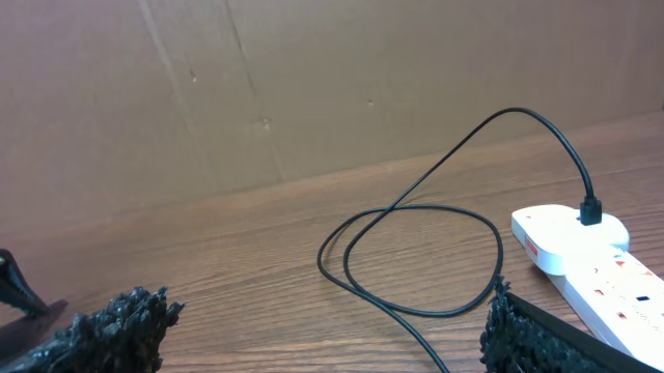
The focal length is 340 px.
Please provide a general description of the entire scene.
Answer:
A wooden-grained surface stands before a plain tan backdrop bearing a few faint marks. A black cable lies in a loop on the surface and rises to meet a white device at the right. Dark, rough-textured gripper tips are visible along the lower edge, and a dark object is partly visible at the left edge.
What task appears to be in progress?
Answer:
The task appears to involve handling a black cable that is connected to a white power strip, although the exact goal is not clear.
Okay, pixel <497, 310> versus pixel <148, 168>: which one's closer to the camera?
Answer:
pixel <497, 310>
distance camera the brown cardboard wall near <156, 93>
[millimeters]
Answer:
603
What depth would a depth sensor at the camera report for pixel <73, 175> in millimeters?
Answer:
684
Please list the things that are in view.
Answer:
In view are a black cable, a white power strip, a wood-grained surface, a tan backdrop, two dark gripper tips and a partly visible dark object at the left edge.
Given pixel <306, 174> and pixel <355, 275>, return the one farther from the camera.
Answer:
pixel <306, 174>
